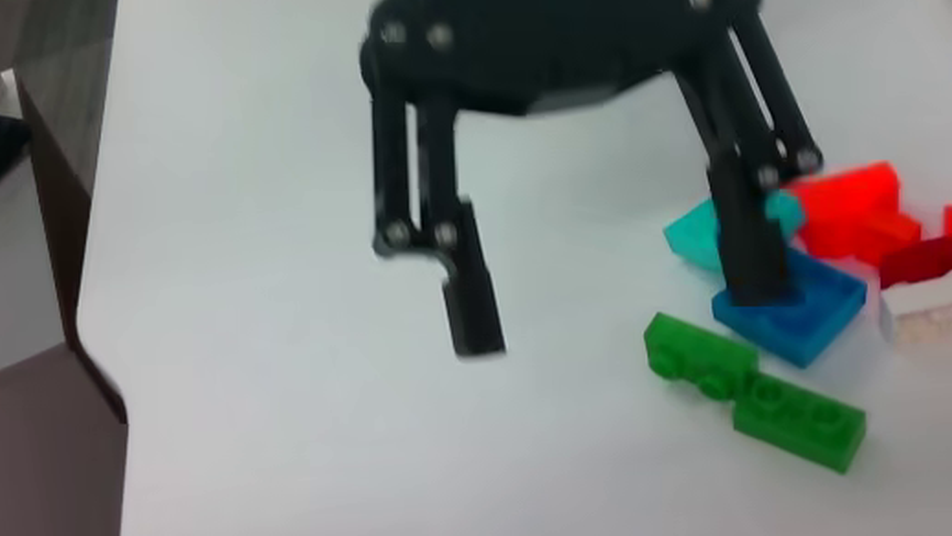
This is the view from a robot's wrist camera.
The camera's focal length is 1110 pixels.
The green block at (820, 430): how long?
~3.4 cm
What width must the gripper clear to close on the green block at (820, 430)?
~1.6 cm
